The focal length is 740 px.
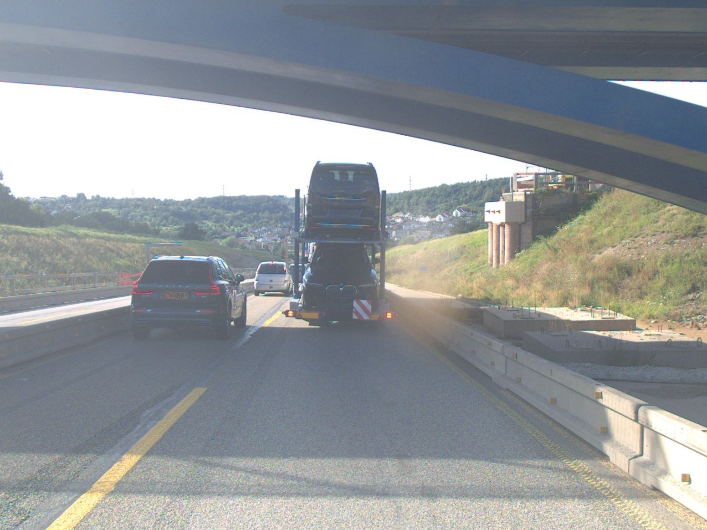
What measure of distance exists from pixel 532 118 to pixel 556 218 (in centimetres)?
3122

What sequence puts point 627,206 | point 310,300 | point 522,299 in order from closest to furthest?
point 310,300
point 522,299
point 627,206

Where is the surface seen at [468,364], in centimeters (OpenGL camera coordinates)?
(178, -145, -1137)

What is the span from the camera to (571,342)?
17.3 meters

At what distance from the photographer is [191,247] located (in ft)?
43.7

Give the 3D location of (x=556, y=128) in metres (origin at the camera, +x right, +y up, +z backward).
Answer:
(4.37, 2.80, -15.89)

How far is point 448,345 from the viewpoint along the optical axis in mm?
13767

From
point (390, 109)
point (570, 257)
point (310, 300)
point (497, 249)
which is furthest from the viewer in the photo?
point (497, 249)

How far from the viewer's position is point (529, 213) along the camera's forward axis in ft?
149

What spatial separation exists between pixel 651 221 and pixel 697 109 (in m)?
19.4

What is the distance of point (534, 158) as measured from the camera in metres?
20.2

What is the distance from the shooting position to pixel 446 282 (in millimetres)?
43123

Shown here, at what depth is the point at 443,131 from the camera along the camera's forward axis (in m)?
19.3

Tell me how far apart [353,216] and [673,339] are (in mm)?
8231

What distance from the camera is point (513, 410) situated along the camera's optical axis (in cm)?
791

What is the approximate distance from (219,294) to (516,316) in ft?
36.7

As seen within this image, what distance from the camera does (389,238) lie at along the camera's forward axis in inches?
694

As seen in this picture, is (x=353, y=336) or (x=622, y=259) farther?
(x=622, y=259)

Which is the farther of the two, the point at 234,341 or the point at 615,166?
the point at 615,166

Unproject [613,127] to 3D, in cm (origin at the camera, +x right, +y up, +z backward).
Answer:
(505, 256, -1436)

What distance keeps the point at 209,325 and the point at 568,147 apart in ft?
36.0

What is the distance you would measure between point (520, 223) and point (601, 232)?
9735 millimetres

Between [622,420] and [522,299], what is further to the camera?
[522,299]
